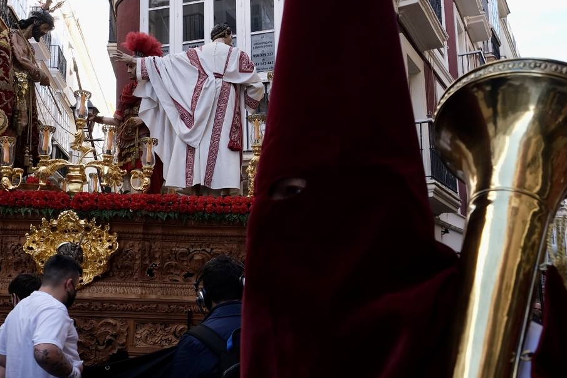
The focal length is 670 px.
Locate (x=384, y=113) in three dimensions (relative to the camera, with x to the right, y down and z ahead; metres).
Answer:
(0.15, -0.11, 1.00)

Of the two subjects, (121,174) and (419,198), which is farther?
(121,174)

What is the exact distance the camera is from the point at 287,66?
996 millimetres

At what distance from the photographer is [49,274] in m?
3.41

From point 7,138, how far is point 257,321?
505 centimetres

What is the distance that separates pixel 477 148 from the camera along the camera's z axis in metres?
1.06

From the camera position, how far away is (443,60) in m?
17.7

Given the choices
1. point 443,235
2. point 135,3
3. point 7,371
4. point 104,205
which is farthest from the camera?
point 443,235

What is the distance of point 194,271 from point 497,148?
4.16 m

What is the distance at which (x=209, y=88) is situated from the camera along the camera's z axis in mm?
5958

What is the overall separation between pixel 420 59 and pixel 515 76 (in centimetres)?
1435

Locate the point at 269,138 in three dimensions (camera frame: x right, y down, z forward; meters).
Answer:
(-0.02, -0.07, 1.01)

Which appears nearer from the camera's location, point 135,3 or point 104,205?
point 104,205

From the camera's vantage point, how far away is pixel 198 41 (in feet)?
37.2

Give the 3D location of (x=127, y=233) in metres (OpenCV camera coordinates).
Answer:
(-1.16, 0.33, 5.00)

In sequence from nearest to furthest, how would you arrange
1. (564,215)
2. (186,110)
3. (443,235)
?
(564,215) → (186,110) → (443,235)

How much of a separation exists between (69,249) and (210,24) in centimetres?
715

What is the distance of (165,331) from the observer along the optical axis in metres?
4.86

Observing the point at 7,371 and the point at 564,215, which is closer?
the point at 564,215

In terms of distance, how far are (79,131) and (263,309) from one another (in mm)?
4853

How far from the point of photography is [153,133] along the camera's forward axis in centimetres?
609

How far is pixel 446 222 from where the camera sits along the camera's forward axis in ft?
51.2

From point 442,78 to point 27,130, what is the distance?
12.8 m
